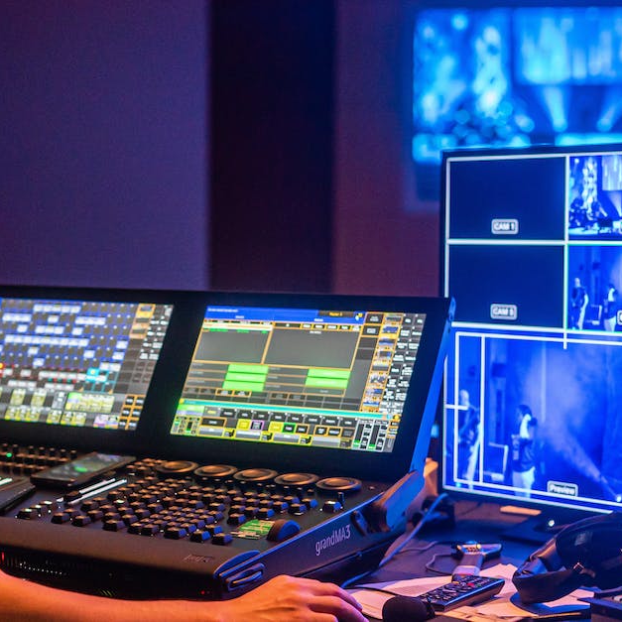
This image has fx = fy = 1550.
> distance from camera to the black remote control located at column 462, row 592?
About 1.88m.
